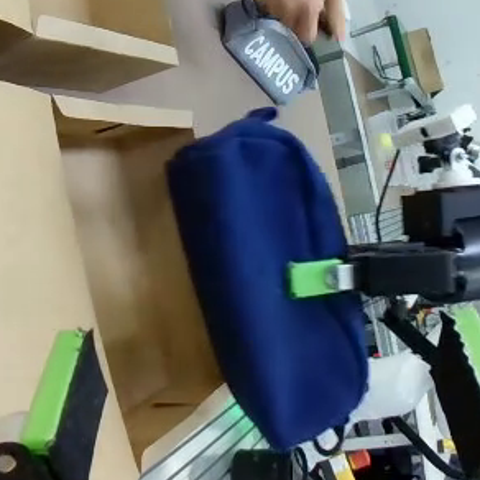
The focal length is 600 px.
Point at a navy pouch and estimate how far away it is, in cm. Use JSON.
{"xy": [257, 212], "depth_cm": 36.4}
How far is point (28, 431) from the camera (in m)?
0.10
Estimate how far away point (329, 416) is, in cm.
36.7
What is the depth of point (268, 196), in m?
0.37
